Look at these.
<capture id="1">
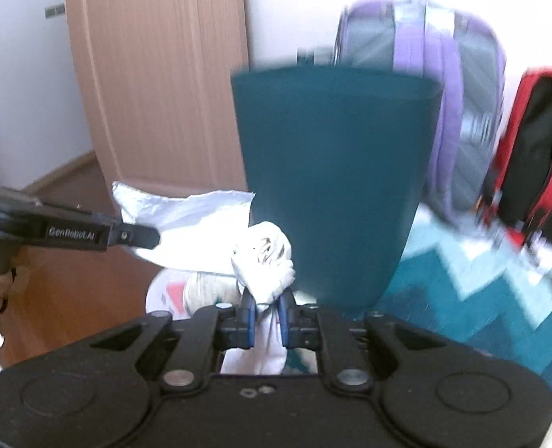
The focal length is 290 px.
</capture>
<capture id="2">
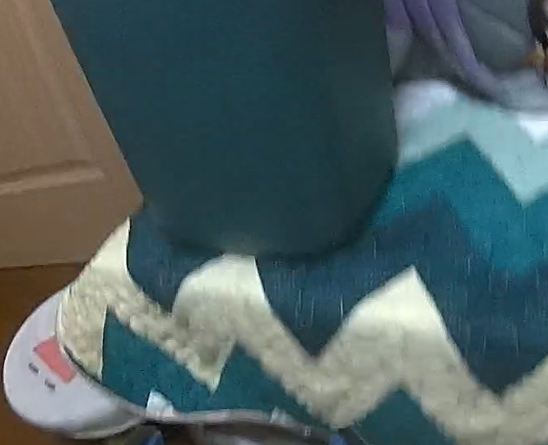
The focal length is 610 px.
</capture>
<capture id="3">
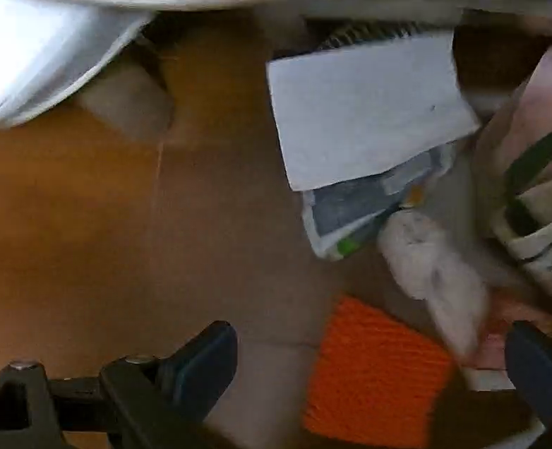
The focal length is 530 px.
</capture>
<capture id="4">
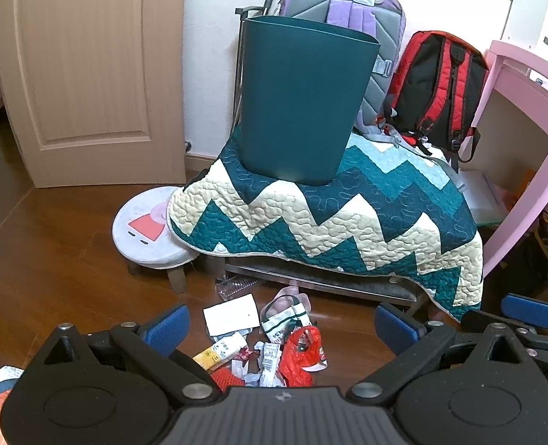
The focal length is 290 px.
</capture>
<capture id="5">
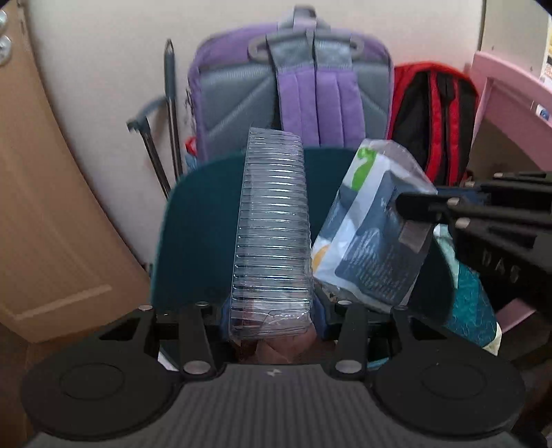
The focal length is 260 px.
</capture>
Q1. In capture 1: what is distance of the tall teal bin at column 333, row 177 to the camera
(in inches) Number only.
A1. 10.8

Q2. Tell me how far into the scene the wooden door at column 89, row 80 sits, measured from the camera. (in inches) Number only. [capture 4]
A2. 29.6

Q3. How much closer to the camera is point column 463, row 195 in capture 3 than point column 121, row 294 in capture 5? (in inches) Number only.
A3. 15.2

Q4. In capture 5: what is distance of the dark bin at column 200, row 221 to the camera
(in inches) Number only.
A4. 11.5

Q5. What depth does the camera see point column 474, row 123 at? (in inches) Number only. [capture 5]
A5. 18.1

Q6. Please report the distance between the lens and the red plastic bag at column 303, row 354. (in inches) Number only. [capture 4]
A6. 25.4

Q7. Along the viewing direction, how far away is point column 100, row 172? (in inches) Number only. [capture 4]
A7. 40.3

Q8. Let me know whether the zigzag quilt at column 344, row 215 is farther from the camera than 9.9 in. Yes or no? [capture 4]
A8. yes

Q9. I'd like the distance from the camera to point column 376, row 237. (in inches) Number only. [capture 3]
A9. 13.6

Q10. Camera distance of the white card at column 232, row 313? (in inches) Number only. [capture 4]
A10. 26.6

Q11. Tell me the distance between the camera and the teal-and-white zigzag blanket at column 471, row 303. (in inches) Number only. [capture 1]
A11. 15.0

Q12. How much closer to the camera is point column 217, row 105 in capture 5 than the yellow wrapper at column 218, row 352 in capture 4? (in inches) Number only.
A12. 12.3

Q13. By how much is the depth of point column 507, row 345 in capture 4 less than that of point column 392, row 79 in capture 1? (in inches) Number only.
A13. 12.3

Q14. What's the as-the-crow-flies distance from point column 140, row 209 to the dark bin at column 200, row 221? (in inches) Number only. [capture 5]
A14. 17.9

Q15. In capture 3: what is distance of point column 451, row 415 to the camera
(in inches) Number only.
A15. 13.8

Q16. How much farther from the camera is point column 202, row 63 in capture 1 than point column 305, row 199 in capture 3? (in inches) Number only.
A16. 15.6

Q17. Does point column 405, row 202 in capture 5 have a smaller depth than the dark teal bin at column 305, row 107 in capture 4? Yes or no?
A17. yes

